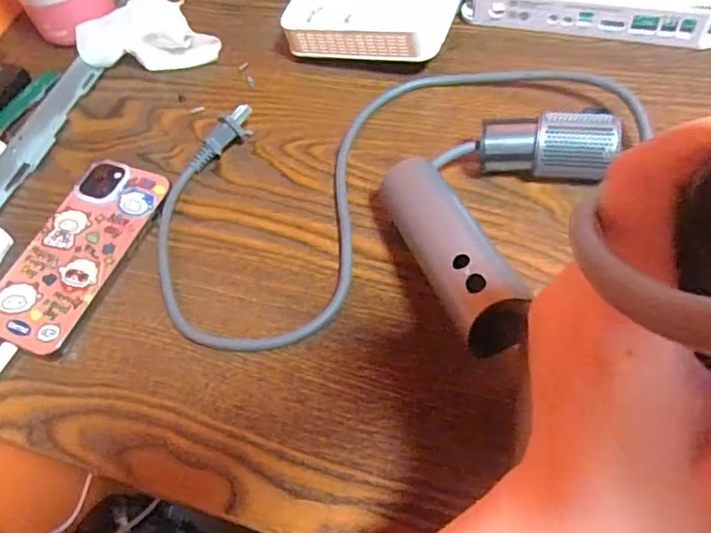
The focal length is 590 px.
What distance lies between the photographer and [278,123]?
17.01 inches

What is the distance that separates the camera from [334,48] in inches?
17.03

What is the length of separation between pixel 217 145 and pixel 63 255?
12.7 cm

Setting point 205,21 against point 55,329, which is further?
point 205,21

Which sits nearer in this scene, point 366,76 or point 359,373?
point 359,373

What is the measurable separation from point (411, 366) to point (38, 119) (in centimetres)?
34.1

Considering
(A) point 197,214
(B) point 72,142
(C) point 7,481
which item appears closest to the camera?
(A) point 197,214

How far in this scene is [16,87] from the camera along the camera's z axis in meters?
0.467

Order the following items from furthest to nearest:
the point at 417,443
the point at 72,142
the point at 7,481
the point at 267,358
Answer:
the point at 7,481 > the point at 72,142 > the point at 267,358 > the point at 417,443

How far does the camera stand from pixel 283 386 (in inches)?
12.87

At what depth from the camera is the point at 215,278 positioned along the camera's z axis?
36.7 cm

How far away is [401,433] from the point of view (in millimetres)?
308

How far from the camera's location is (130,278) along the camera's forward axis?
1.207 feet

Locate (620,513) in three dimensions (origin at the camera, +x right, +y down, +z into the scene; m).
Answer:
(0.066, 0.063, 0.155)

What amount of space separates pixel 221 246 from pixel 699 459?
29.6 centimetres

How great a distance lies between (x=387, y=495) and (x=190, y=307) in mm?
158

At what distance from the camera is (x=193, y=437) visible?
0.315 meters

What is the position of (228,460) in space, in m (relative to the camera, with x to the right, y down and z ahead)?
(-0.067, 0.102, 0.307)

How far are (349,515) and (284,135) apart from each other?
0.260 m

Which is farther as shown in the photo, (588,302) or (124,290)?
(124,290)

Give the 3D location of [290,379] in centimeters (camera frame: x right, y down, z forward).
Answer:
(-3.7, 6.3, 32.8)

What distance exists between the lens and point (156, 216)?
1.276ft

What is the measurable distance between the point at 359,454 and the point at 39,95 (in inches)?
14.67
